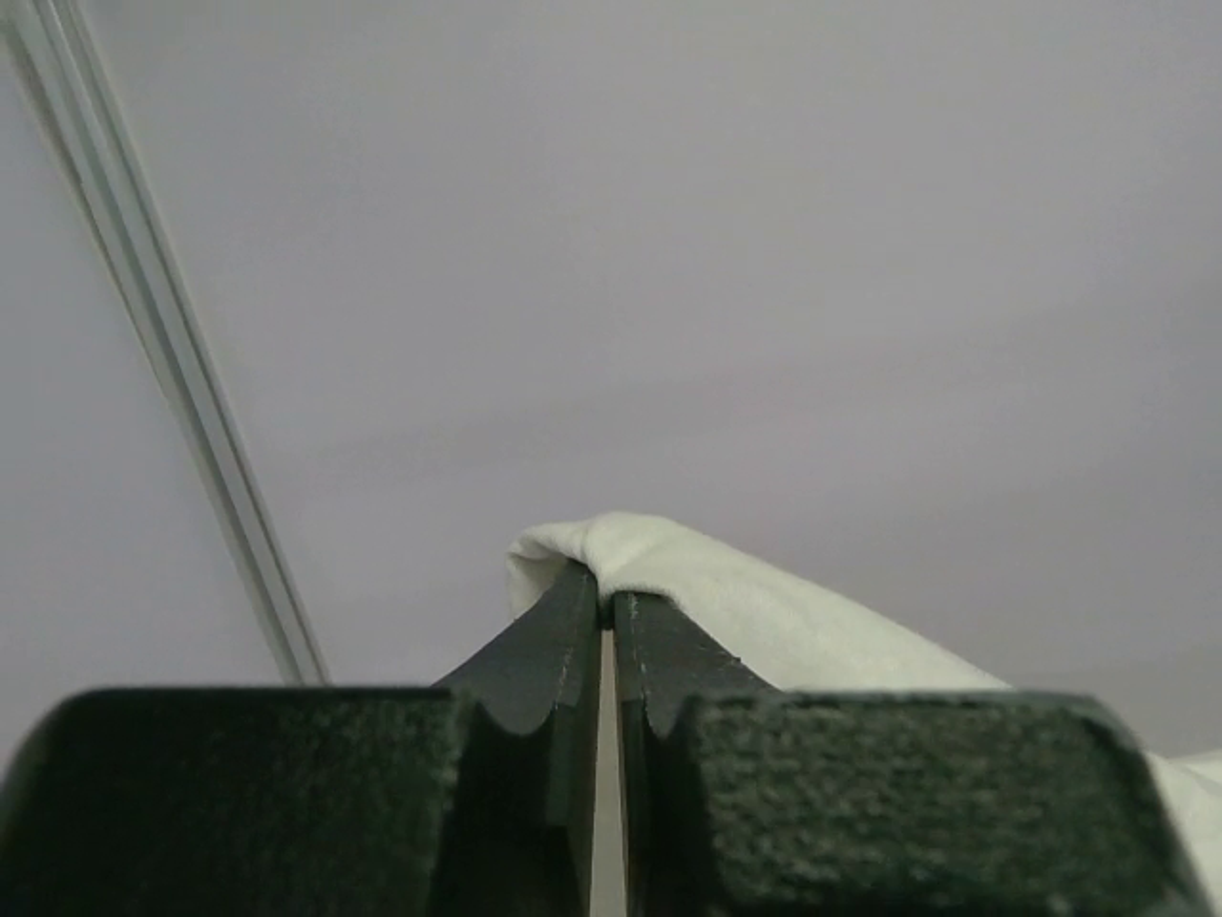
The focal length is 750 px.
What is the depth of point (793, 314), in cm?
59.3
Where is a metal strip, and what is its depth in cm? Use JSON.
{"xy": [52, 33], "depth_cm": 51.2}
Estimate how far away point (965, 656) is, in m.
0.71
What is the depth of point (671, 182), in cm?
55.8
